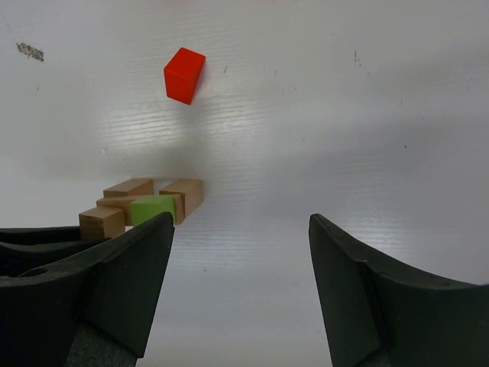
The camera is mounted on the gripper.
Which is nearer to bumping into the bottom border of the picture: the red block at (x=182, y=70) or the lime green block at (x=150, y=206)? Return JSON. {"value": "the lime green block"}
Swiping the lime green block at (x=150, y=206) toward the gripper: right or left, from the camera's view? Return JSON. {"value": "right"}
